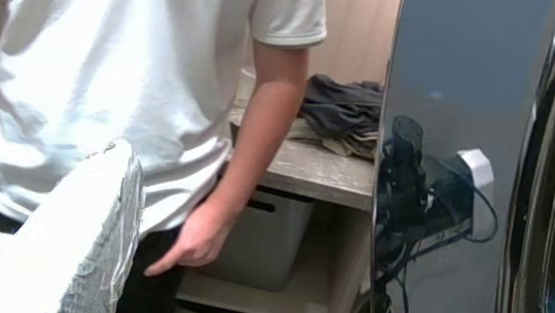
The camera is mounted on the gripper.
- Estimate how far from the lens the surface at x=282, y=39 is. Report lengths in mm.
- About 988mm.
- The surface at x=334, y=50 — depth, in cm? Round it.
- Around 171cm.
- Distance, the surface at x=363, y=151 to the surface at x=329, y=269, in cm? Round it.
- Roughly 45cm in a straight line.
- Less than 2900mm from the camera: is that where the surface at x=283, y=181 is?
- yes
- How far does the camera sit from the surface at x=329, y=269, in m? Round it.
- 1.75m or so.
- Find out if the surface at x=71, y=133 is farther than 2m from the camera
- no
